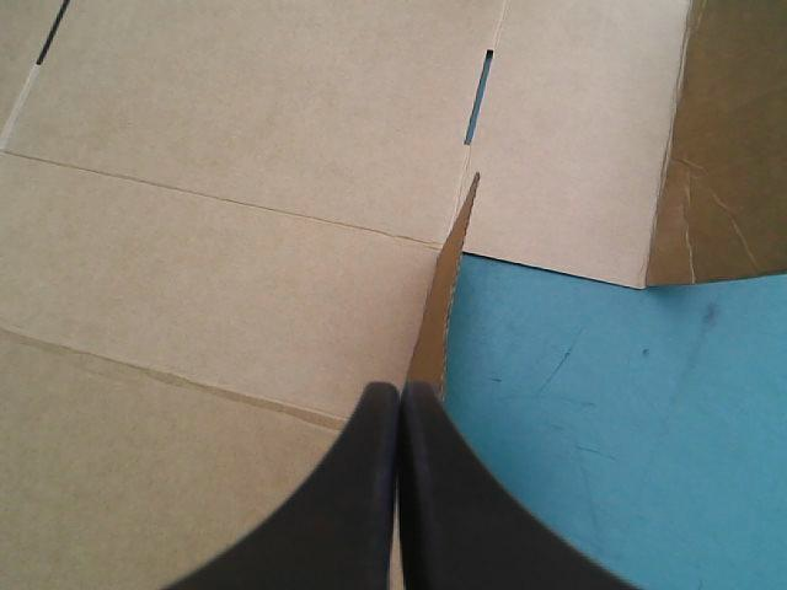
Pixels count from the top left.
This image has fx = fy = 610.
To bring the tool in line with the box at <221, 221>, nudge it left.
The forward distance from the fingertips along the gripper's axis to the box at <221, 221> is 23.1 centimeters.
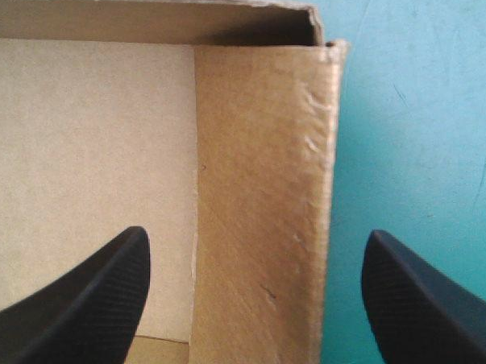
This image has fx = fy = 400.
To bring the tool in line with the teal-green cover at <414, 138>, nudge it right.
The forward distance from the fingertips along the gripper's axis to the teal-green cover at <414, 138> is 8.2 centimeters.
